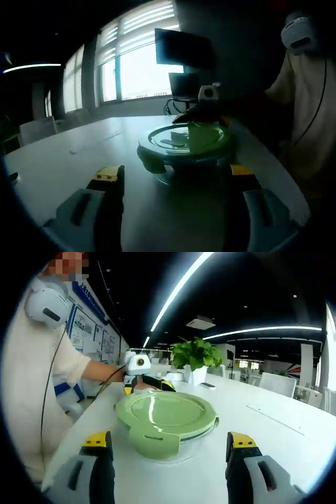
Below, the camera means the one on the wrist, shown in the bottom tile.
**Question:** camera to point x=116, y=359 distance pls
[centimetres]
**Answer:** 528cm.

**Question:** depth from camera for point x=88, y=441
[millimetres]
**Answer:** 66mm.

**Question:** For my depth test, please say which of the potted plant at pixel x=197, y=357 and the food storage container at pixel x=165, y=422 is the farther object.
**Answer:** The potted plant.

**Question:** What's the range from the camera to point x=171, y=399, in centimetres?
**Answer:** 22cm.

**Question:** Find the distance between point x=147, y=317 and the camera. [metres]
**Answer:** 4.02m.

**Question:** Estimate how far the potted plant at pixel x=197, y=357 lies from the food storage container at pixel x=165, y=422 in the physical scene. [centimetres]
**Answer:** 58cm.

